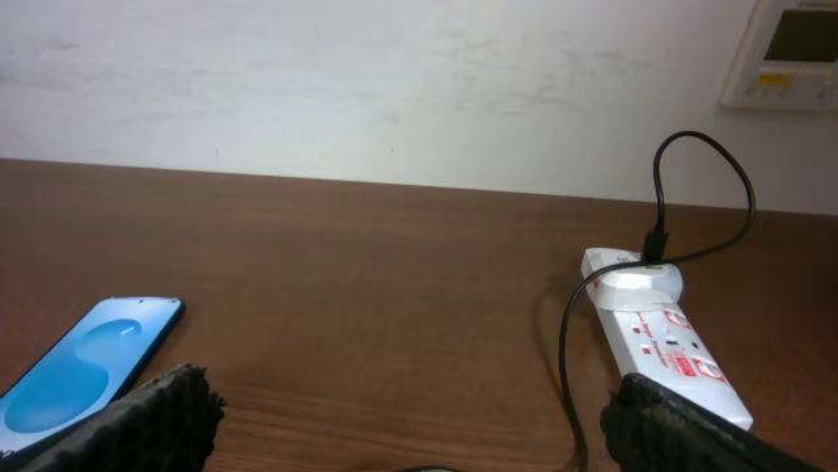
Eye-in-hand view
Query: Estimate the straight-line distance from the gripper tips to the phone at pixel column 85, row 373. (in cm) Leave out the unit.
Result: 31.4
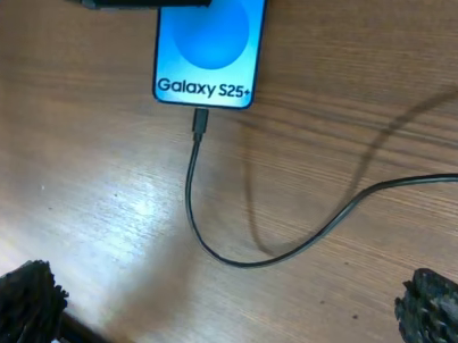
Query: Estimate the straight-line distance from the gripper tips to the phone at pixel column 208, row 36. (in cm) Leave out the unit.
Result: 20.4
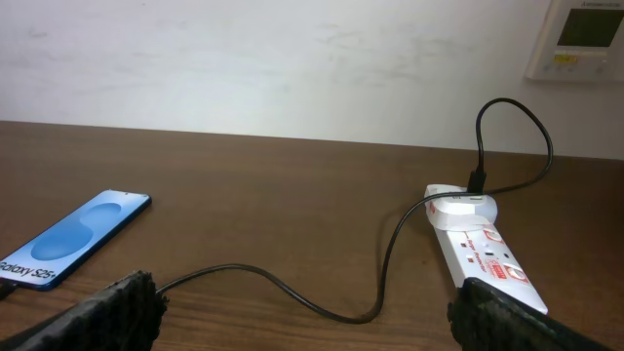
Query: Estimate the straight-line distance from the gripper tips to the phone at pixel column 44, row 261. (in cm) Leave out the unit.
Result: 34.6
